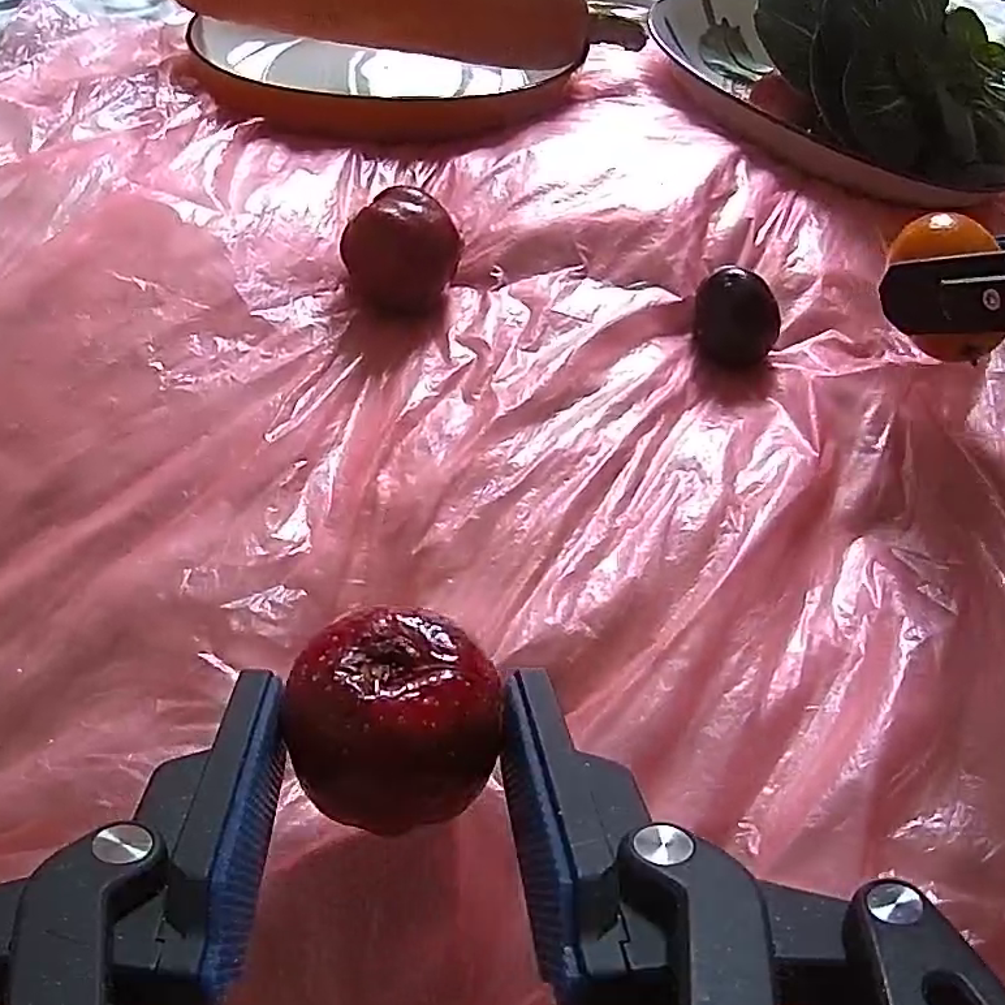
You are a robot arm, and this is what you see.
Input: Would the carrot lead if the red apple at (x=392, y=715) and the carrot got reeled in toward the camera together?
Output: No
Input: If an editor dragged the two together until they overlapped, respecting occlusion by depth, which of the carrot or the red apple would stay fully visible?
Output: The red apple
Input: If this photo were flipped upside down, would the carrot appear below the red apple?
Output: Yes
